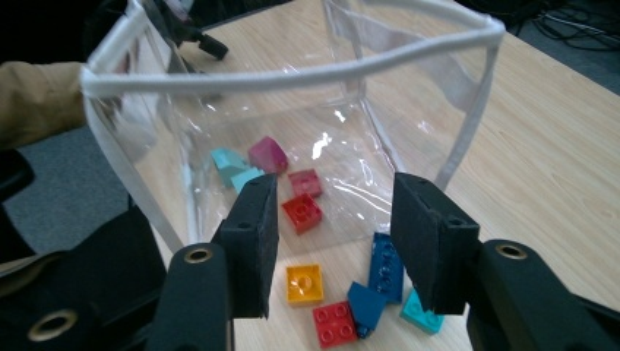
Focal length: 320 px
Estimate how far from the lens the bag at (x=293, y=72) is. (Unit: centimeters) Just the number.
15.6
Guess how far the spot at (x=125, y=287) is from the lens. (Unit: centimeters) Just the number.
36.1
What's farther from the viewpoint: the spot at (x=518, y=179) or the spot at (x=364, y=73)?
spot at (x=518, y=179)
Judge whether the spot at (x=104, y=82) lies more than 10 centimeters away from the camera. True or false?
True.
